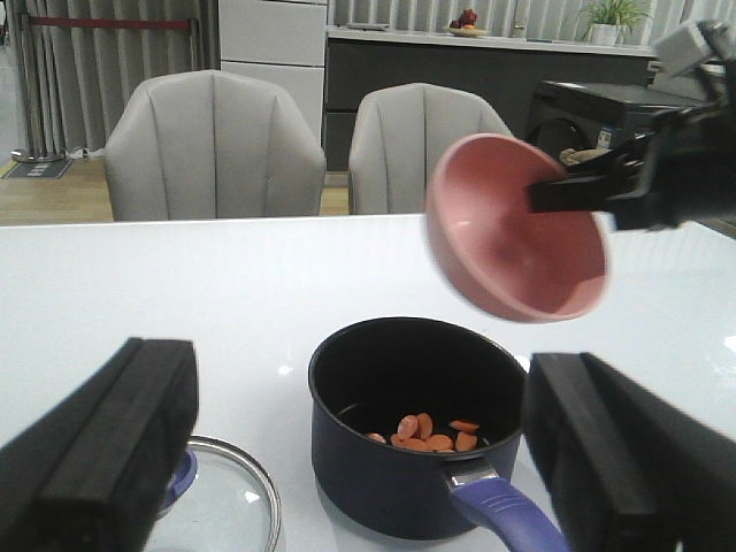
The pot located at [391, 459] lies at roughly 36 centimeters from the camera.
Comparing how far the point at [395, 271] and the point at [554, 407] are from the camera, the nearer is the point at [554, 407].
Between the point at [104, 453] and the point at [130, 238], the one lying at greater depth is the point at [130, 238].
